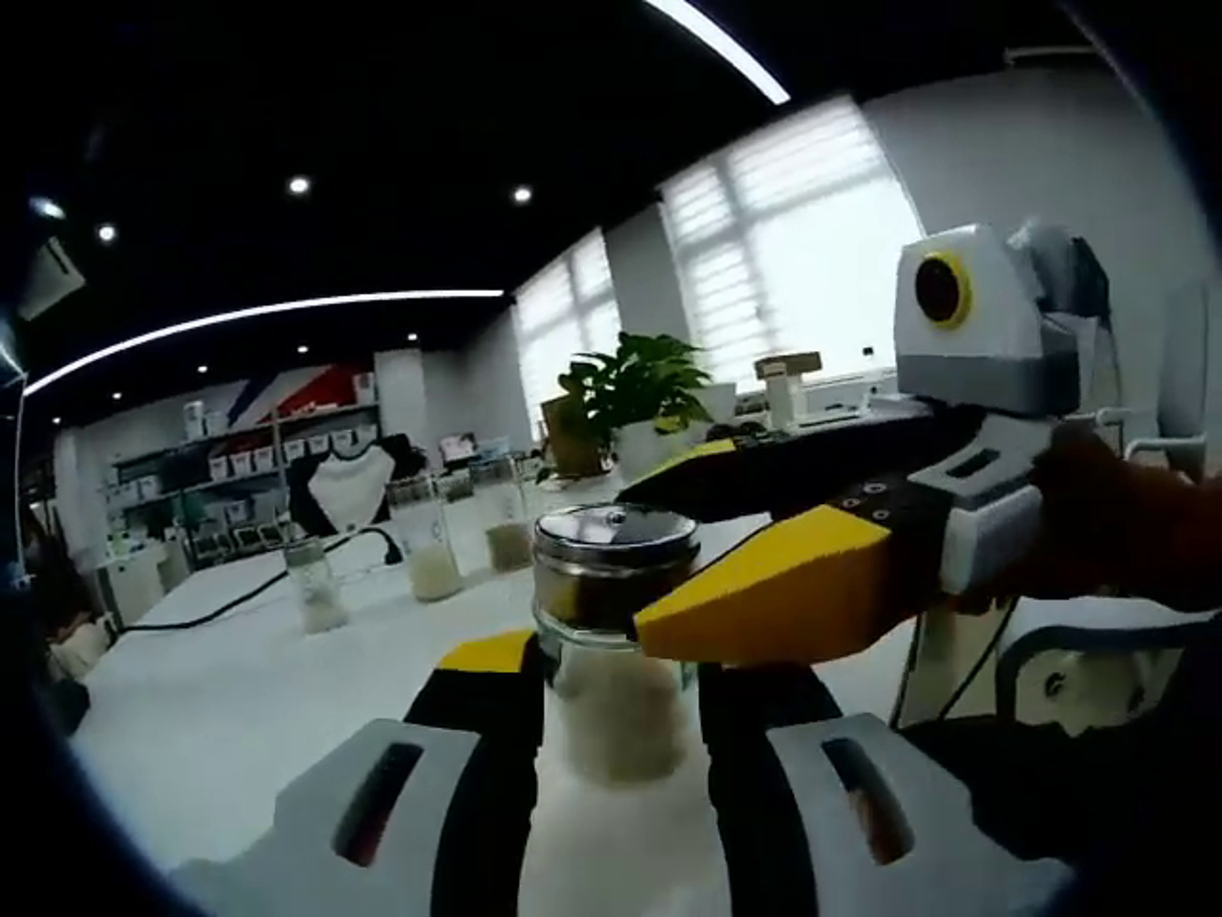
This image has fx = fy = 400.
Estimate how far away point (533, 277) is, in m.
3.888
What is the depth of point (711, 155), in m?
2.213
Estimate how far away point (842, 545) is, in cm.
6.0
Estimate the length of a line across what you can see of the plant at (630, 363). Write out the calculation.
Physical span ≈ 23.6 cm
Endpoints: (624, 332), (643, 420)
Span in the image = √((643 - 624)² + (420 - 332)²) = 90 px
